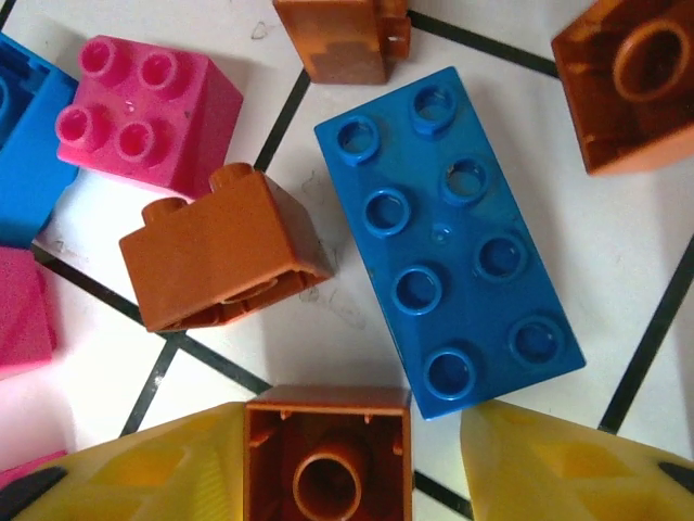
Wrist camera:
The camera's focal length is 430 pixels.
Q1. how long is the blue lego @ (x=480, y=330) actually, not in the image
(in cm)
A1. around 6 cm

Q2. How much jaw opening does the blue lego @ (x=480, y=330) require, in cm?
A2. around 3 cm

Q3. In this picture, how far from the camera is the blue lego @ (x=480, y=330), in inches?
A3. around 3 in

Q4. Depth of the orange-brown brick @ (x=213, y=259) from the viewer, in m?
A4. around 0.08 m

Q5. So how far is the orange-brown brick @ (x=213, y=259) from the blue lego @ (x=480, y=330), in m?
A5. around 0.05 m

